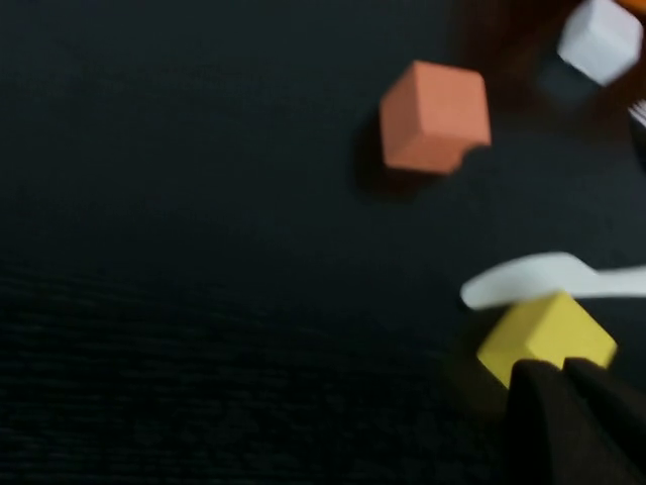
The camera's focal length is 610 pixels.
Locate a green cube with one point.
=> I can't spot any green cube.
please estimate depth for the spot at (596, 21)
Roughly is fine.
=> 36 cm.
Is distance camera to the yellow cube smaller than 14 cm?
=> No.
